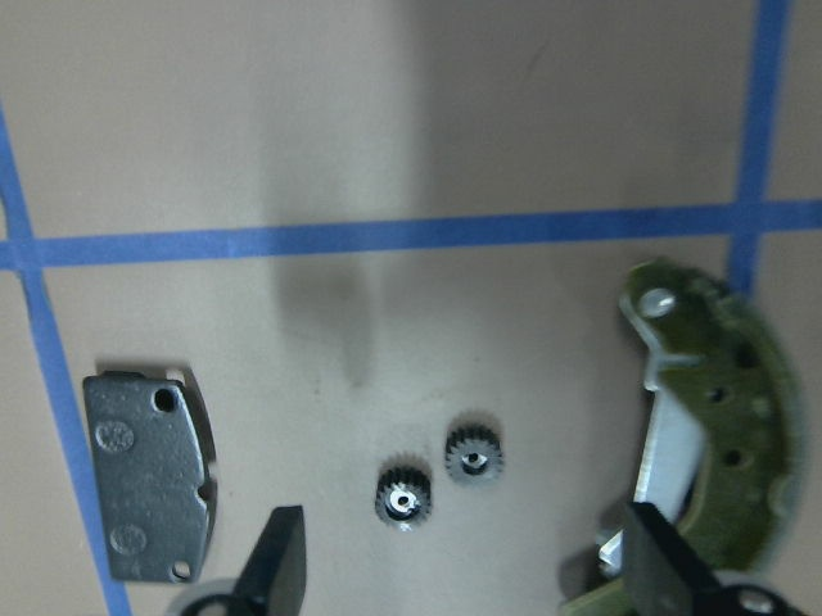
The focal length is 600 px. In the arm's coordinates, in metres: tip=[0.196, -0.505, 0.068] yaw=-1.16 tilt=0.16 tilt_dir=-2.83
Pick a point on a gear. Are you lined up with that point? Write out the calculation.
Gear: at (475, 462)
Where the gripper would land: (451, 419)
Gap right in the image ≈ 0.008 m
Gap up in the image ≈ -0.016 m
Image right, in the arm's axes = (cos(yaw), sin(yaw)) = (cos(-1.16), sin(-1.16)) = (0.399, -0.917)
Image up, in the arm's axes = (-sin(yaw), cos(yaw)) = (0.917, 0.399)
Move = gap right × image right + gap up × image up = 0.008 × (0.399, -0.917) + (-0.016) × (0.917, 0.399) = (-0.011, -0.014) m
Target = tip + move = (0.196, -0.505) + (-0.011, -0.014) = (0.185, -0.519) m
Length of the move = √((-0.011)² + (-0.014)²) = 0.018 m
Lined up (within 0.02 m)? 0.018 < 0.02, so yes
